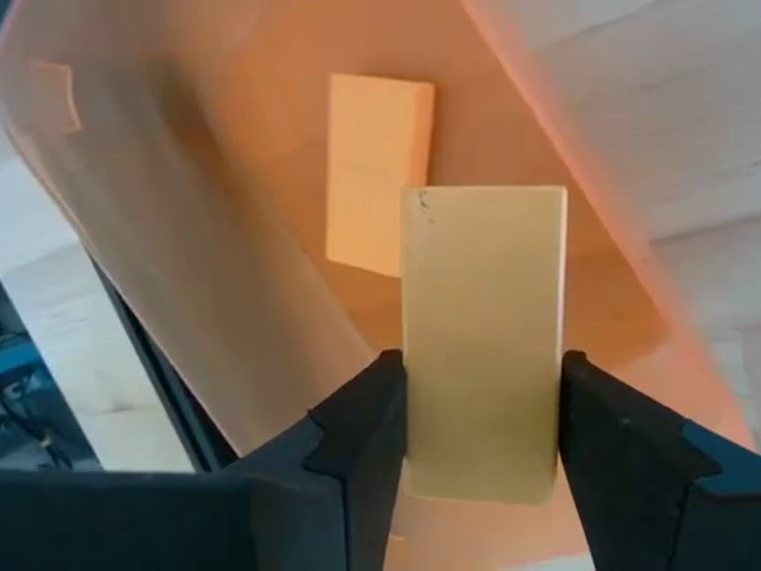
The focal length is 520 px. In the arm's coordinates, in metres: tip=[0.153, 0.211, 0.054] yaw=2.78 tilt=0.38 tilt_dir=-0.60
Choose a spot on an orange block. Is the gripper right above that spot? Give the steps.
Orange block: pixel (482, 340)
Spot straight below the gripper: (478, 381)
Gap right in the image ≈ 0.004 m
Gap up in the image ≈ 0.014 m
Image right, in the arm's axes = (cos(yaw), sin(yaw)) = (cos(2.78), sin(2.78)) = (-0.935, 0.354)
Image up, in the arm's axes = (-sin(yaw), cos(yaw)) = (-0.354, -0.935)
Move = gap right · image right + gap up · image up = 0.004 · (-0.935, 0.354) + 0.014 · (-0.354, -0.935) = (-0.009, -0.012) m
Target = tip + move = (0.153, 0.211) + (-0.009, -0.012) = (0.144, 0.199) m
Length of the move = √((-0.009)² + (-0.012)²) = 0.015 m
Lined up (within 0.02 m)? 0.015 < 0.02, so yes
